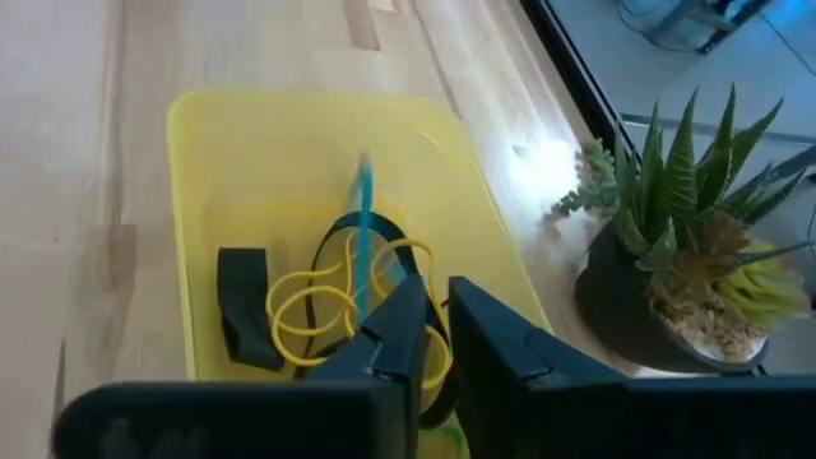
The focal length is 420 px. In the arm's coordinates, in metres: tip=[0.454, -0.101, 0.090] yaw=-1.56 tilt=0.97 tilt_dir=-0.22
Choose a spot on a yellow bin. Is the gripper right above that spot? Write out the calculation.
Yellow bin: at (268, 145)
Where the gripper would land: (359, 382)
Gap right in the image ≈ -0.057 m
Gap up in the image ≈ 0.090 m
Image right, in the arm's axes = (cos(yaw), sin(yaw)) = (cos(-1.56), sin(-1.56)) = (0.011, -1.000)
Image up, in the arm's axes = (-sin(yaw), cos(yaw)) = (1.000, 0.011)
Move = gap right × image right + gap up × image up = -0.057 × (0.011, -1.000) + 0.090 × (1.000, 0.011) = (0.089, 0.058) m
Goal = tip + move = (0.454, -0.101) + (0.089, 0.058) = (0.543, -0.043) m
Distance to move = √(0.089² + 0.058²) = 0.106 m
Lined up (within 0.02 m)? 0.106 ≥ 0.02, so no
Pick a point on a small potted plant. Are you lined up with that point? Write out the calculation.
Small potted plant: at (686, 287)
Where the gripper would land: (359, 382)
Gap right in the image ≈ 0.135 m
Gap up in the image ≈ 0.036 m
Image right, in the arm's axes = (cos(yaw), sin(yaw)) = (cos(-1.56), sin(-1.56)) = (0.011, -1.000)
Image up, in the arm's axes = (-sin(yaw), cos(yaw)) = (1.000, 0.011)
Move = gap right × image right + gap up × image up = 0.135 × (0.011, -1.000) + 0.036 × (1.000, 0.011) = (0.037, -0.135) m
Goal = tip + move = (0.454, -0.101) + (0.037, -0.135) = (0.491, -0.236) m
Distance to move = √(0.037² + (-0.135)²) = 0.140 m
Lined up (within 0.02 m)? 0.140 ≥ 0.02, so no
